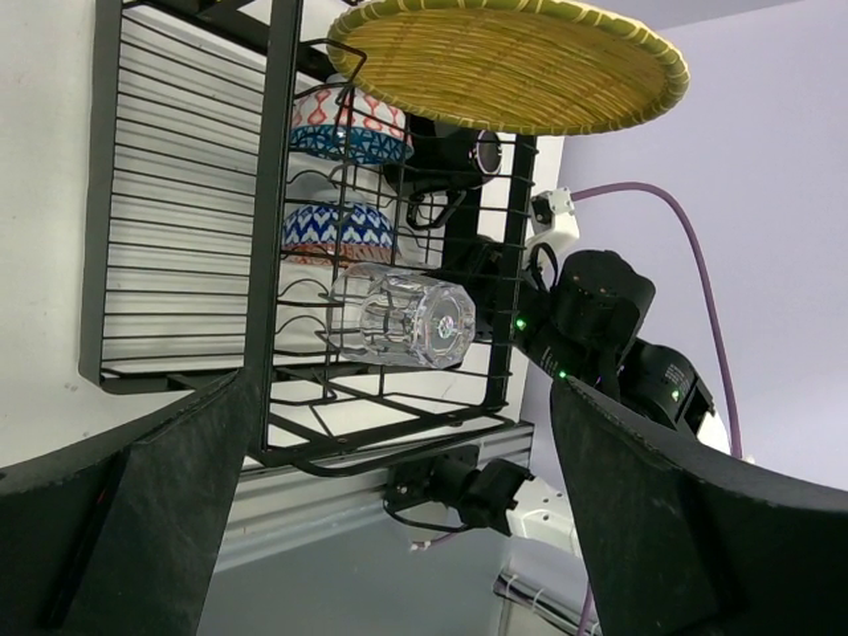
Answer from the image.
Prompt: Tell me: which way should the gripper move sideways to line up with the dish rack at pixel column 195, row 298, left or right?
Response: Left

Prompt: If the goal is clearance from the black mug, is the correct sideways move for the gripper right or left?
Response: Left

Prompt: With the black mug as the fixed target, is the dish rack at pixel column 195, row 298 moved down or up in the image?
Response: Up

